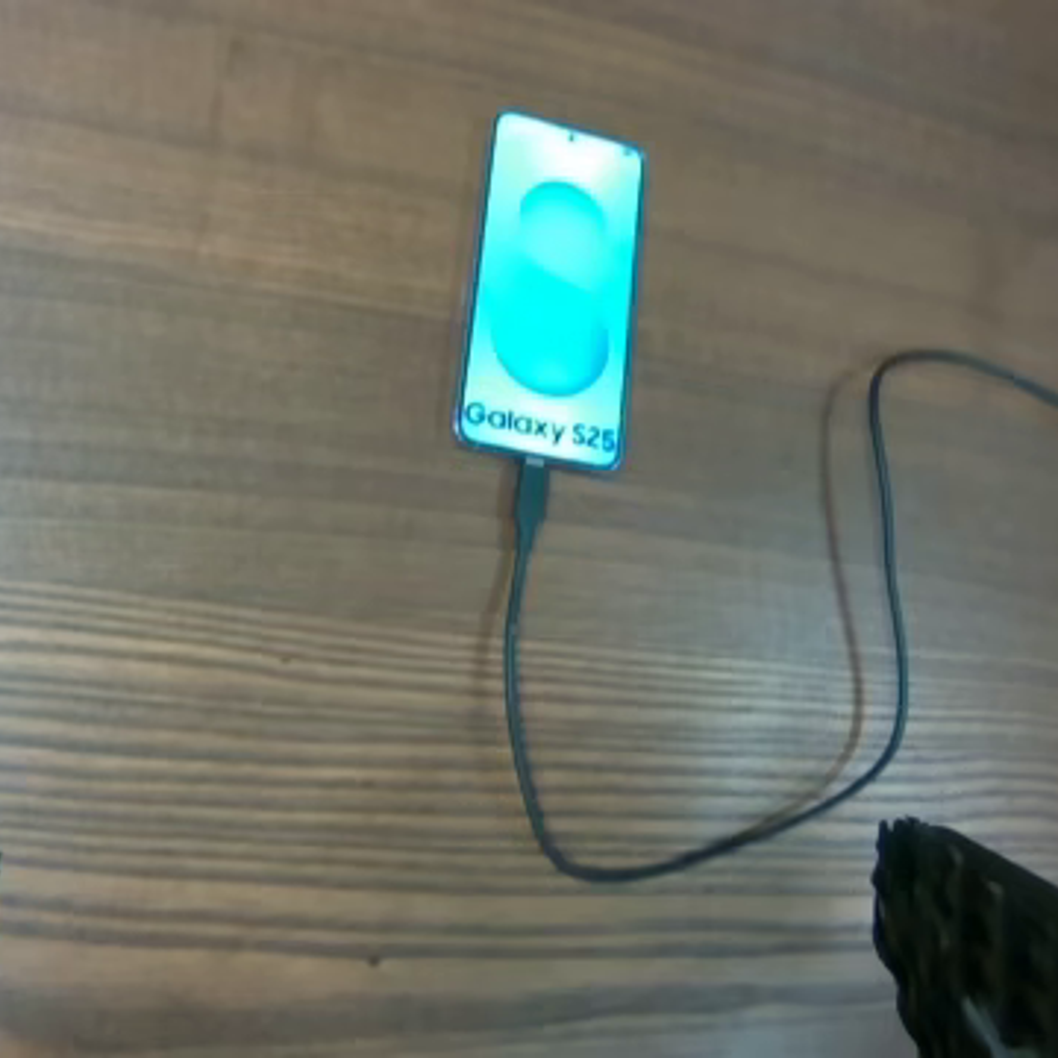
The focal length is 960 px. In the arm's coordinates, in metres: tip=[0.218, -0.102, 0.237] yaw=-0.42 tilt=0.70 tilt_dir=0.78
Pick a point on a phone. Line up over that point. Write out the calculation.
Phone: pixel (556, 245)
Spot straight below the gripper: (236, 752)
Gap right in the image ~ 0.118 m
Gap up in the image ~ 0.204 m
Image right, in the arm's axes = (cos(yaw), sin(yaw)) = (cos(-0.42), sin(-0.42)) = (0.913, -0.408)
Image up, in the arm's axes = (-sin(yaw), cos(yaw)) = (0.408, 0.913)
Move = gap right * image right + gap up * image up = 0.118 * (0.913, -0.408) + 0.204 * (0.408, 0.913) = (0.191, 0.138) m
Target = tip + move = (0.218, -0.102) + (0.191, 0.138) = (0.409, 0.036) m
Distance to move = sqrt(0.191**2 + 0.138**2) = 0.236 m
Lined up before moving (within 0.02 m)? 0.236 >= 0.02, so no
